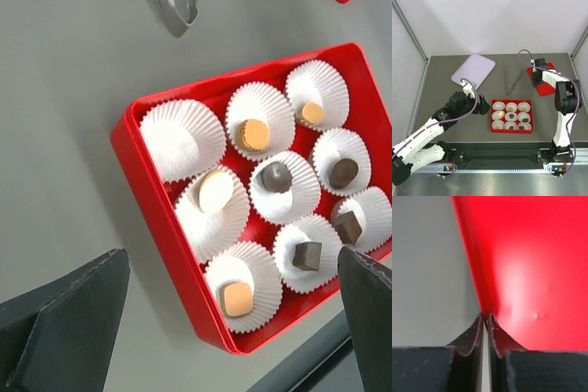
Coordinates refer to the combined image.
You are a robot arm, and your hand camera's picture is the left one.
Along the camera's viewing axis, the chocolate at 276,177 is 13.7 inches out.
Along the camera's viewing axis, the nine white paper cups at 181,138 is 12.7 inches out.
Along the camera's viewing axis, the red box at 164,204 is 10.5 inches out.
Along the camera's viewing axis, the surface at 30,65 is 11.9 inches out.
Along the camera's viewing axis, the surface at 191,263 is 10.6 inches out.
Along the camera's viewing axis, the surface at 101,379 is 4.8 inches out.
